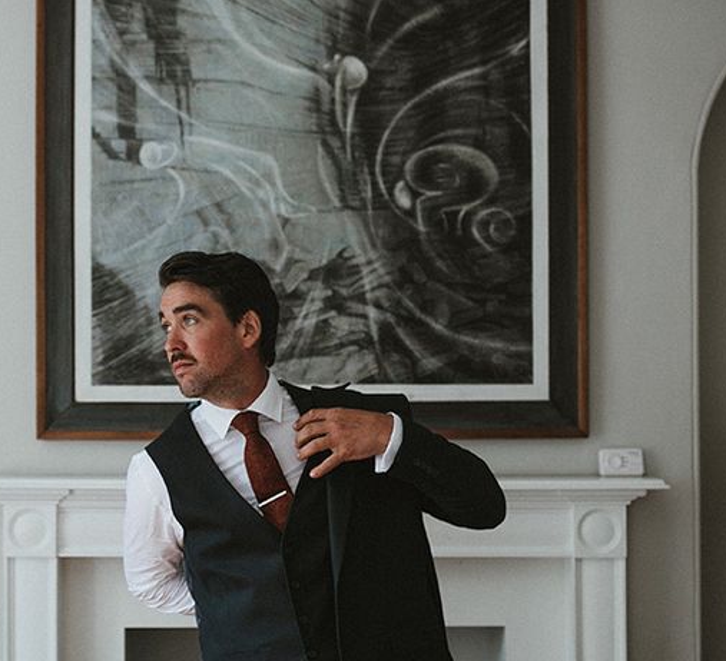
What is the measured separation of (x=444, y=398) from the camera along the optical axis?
12.1ft

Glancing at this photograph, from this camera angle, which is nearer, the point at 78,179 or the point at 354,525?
the point at 354,525

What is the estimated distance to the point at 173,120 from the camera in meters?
3.70

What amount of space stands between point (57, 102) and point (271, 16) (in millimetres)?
631

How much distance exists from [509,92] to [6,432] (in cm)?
167

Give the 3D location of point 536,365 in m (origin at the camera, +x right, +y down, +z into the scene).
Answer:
(0.48, 0.10, 3.68)

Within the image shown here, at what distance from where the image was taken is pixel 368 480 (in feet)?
7.16

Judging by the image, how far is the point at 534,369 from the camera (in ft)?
12.1

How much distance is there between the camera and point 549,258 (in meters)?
3.68

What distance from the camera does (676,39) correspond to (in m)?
3.70

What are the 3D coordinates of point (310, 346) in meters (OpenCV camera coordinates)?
(-0.15, 0.05, 3.69)

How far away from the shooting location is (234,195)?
3.69 metres

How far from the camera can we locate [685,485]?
3671 mm

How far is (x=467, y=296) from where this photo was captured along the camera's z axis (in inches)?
145

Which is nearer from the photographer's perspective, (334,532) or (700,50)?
(334,532)

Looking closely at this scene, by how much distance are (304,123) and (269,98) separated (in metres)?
0.12

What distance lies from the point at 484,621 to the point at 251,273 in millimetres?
1807

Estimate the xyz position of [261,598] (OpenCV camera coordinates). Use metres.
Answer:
(-0.16, 0.43, 2.15)

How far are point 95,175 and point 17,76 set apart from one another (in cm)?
35

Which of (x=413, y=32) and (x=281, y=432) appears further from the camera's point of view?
(x=413, y=32)

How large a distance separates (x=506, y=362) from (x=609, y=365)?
28 cm
